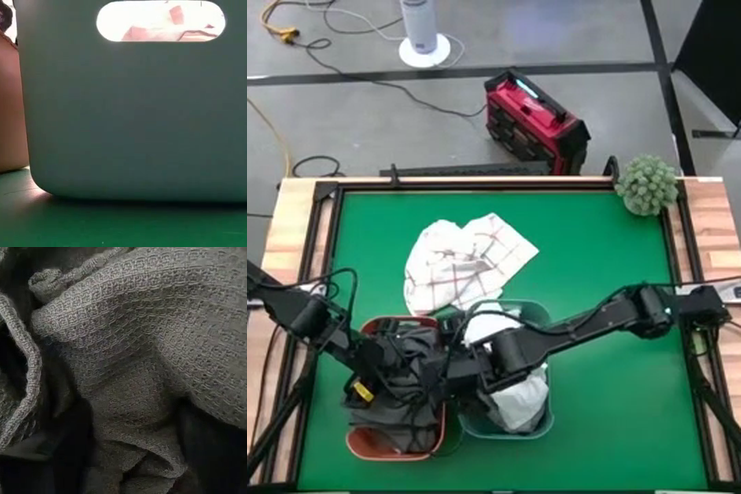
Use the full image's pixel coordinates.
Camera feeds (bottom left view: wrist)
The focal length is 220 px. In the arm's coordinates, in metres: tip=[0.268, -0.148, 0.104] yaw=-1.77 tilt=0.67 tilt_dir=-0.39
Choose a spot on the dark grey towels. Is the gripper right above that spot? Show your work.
Dark grey towels: at (149, 350)
Going straight down, the gripper lands at: (130, 411)
Error right in the picture: about -0.001 m
Error up in the picture: about 0.017 m
Picture right, in the arm's axes = (cos(yaw), sin(yaw)) = (cos(-1.77), sin(-1.77)) = (-0.198, -0.980)
Picture up, in the arm's axes = (-sin(yaw), cos(yaw)) = (0.980, -0.198)
Move = error right * picture right + error up * picture up = -0.001 * (-0.198, -0.980) + 0.017 * (0.980, -0.198) = (0.017, -0.002) m
Target = tip + move = (0.268, -0.148) + (0.017, -0.002) = (0.285, -0.150) m
Length of the move = sqrt(0.017^2 + (-0.002)^2) = 0.017 m
Lined up (within 0.02 m)? 0.017 < 0.02, so yes
